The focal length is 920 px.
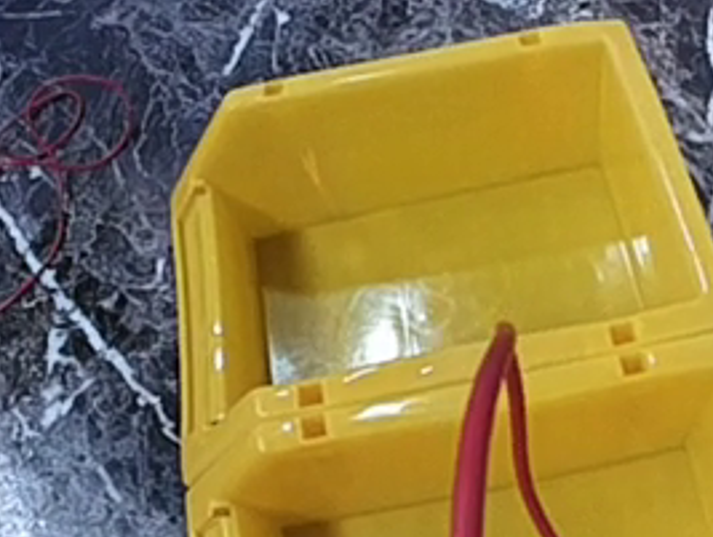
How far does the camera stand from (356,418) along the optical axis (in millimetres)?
246

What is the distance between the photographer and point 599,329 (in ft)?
0.803

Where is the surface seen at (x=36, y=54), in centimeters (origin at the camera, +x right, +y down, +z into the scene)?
(-17.2, -11.4, 46.2)

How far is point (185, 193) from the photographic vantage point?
0.345m

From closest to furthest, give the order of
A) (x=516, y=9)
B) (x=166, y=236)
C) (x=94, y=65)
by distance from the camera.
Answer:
(x=166, y=236)
(x=516, y=9)
(x=94, y=65)

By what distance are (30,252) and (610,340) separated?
0.879ft

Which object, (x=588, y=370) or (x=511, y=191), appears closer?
(x=588, y=370)

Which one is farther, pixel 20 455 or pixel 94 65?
pixel 94 65

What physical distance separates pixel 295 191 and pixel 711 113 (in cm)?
17.8

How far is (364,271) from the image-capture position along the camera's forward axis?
357 mm

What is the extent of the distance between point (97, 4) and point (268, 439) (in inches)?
12.39

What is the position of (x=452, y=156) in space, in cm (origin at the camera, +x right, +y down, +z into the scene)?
(3.6, -4.2, 34.0)

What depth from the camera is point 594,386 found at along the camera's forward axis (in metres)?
0.237

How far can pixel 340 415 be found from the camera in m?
0.247

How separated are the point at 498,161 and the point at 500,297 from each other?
2.05 inches

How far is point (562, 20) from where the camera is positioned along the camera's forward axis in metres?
0.405

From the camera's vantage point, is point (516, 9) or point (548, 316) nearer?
point (548, 316)

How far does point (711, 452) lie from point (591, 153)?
135mm

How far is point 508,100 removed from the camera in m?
0.316

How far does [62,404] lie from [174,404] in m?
0.050

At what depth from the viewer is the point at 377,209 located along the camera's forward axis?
0.366 meters

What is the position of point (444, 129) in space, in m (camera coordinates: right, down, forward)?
(0.031, -0.050, 0.327)

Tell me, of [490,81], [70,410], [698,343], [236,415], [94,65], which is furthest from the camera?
[94,65]
